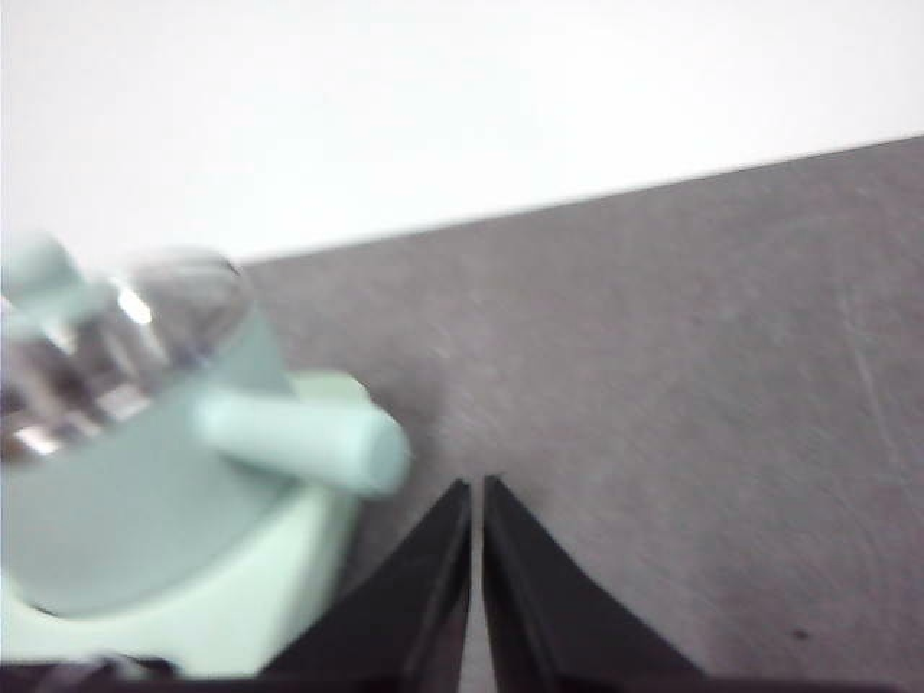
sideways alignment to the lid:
Left 16.8 centimetres.
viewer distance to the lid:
28.6 centimetres.
